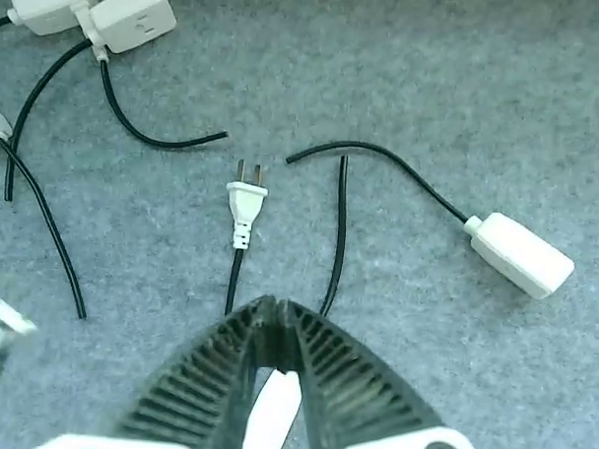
**Question:** I need to know which is nearer the camera, point (156, 230) or point (542, 268). Answer in a sentence.
**Answer:** I'd say point (542, 268).

**Question:** I need to know which is nearer the camera, point (39, 72) or point (490, 290). Answer in a sentence.
**Answer:** I'd say point (490, 290).

**Question:** How far is point (37, 289) from point (589, 60), in inches? Answer in a sentence.
**Answer:** I get 14.9 inches.

**Question:** Find the depth of point (185, 142). Use inches. Tell me briefly.
**Answer:** 11.4 inches.

**Question:** Say the depth of point (37, 289). Use inches. Answer in a sentence.
**Answer:** It's about 11.0 inches away.

**Question:** camera to point (589, 60) distance pls
Use inches. Answer in a sentence.
**Answer:** Point (589, 60) sits about 11.2 inches away.

